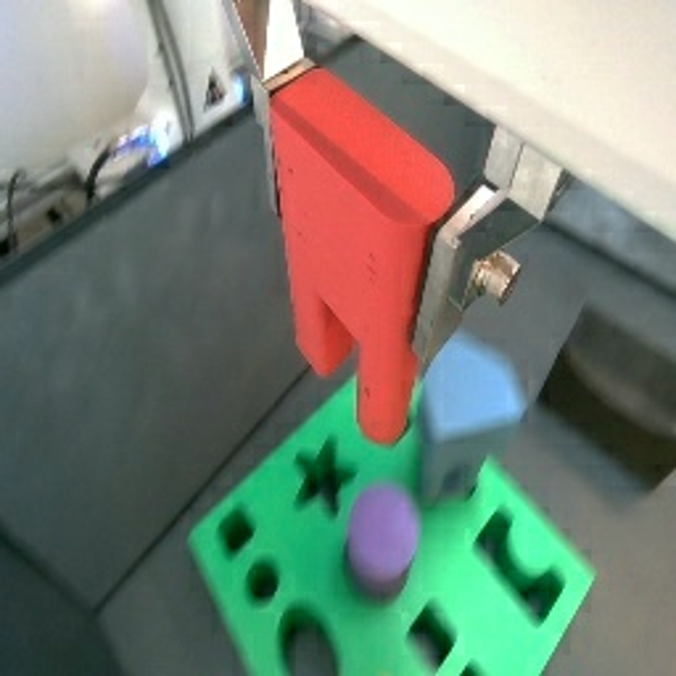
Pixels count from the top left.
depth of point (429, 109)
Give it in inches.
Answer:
23.0
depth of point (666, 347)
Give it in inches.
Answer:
18.9
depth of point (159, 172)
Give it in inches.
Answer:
15.8
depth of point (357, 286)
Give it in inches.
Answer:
5.5
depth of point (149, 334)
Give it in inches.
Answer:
15.2
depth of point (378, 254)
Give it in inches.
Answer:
4.8
